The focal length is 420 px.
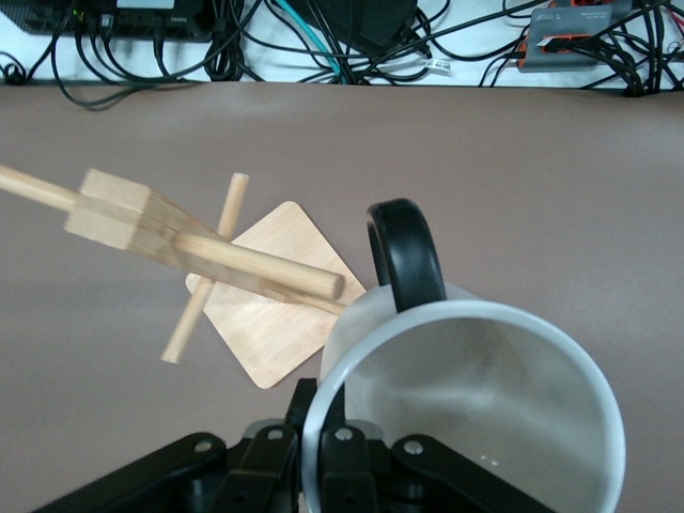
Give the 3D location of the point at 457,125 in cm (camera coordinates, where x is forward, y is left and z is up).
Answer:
(51.3, -14.0, 16.8)

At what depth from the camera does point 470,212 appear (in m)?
0.494

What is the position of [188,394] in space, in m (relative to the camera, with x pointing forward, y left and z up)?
(0.466, 0.177, -0.151)

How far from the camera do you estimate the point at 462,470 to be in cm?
10.3

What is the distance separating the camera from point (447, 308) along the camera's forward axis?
12.2 centimetres

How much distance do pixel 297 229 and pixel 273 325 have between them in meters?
0.115

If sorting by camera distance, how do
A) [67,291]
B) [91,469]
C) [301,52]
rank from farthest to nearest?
[301,52], [67,291], [91,469]

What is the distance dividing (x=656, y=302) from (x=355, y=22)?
1.606 feet

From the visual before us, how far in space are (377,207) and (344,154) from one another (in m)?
0.389

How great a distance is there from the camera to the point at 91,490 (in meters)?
0.096

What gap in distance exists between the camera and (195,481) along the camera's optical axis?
0.105 m

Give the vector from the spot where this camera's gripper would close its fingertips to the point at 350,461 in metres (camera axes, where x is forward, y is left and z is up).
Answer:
(-0.058, -0.012, 0.011)

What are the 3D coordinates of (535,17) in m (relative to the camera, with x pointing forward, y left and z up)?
(0.491, -0.228, 0.292)

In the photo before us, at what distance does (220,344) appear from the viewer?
475 millimetres

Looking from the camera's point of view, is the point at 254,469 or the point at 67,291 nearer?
the point at 254,469

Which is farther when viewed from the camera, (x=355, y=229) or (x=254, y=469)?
(x=355, y=229)

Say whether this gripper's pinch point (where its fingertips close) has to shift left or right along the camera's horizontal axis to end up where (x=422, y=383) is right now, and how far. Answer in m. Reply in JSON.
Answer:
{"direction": "right", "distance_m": 0.047}

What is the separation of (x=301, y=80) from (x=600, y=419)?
51.1 centimetres

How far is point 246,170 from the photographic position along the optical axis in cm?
50.9

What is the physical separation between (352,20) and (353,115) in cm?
11.4

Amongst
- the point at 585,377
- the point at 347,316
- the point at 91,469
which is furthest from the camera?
the point at 91,469

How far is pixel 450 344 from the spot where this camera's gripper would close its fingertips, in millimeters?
68

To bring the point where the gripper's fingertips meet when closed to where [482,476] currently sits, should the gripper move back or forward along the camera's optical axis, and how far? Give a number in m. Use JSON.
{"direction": "back", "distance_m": 0.064}

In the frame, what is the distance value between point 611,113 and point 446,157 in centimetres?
21.6

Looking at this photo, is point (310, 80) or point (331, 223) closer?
point (331, 223)

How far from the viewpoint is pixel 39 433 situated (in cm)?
46.3

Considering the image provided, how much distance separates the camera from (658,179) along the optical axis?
496mm
